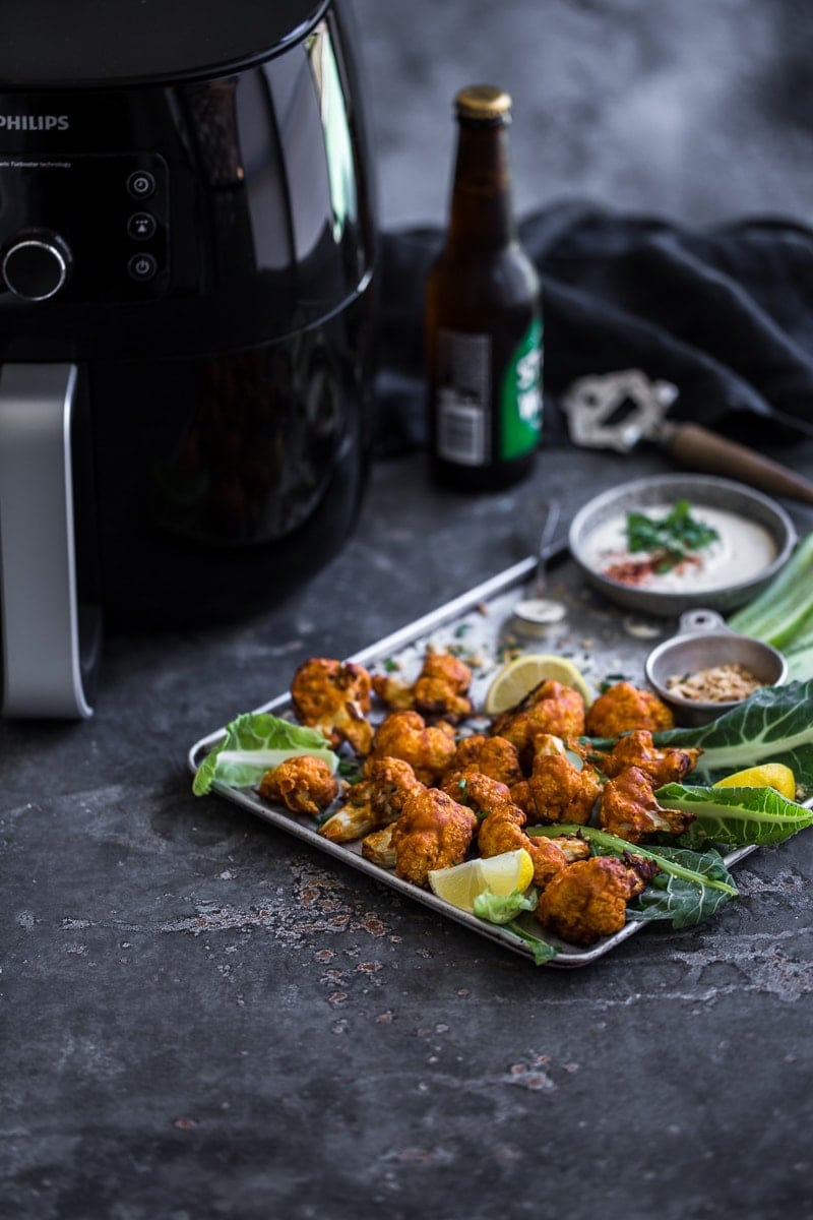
What's the length of the vector from the brown glass bottle located at (484, 316) to the metal serving tray located at (487, 654)? Give it in cm. Return JSON.
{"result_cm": 21}
Width of the metal serving tray located at (487, 654) please. Give it in cm. Return JSON.
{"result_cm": 20}
How much is the width of the brown glass bottle located at (484, 316)? Give it in cm. Return JSON.
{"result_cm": 6}
For a two-finger grasp, how wide is the herb garnish on sauce located at (668, 536)? Give it in cm. Return JSON.
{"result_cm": 5}
Before I go further, how long is the small metal bowl located at (697, 496)? Give it in cm. Return JSON.
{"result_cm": 13}
What is the maximum extent of the brown glass bottle located at (484, 316)? Give it in cm. Return JSON.
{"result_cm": 23}
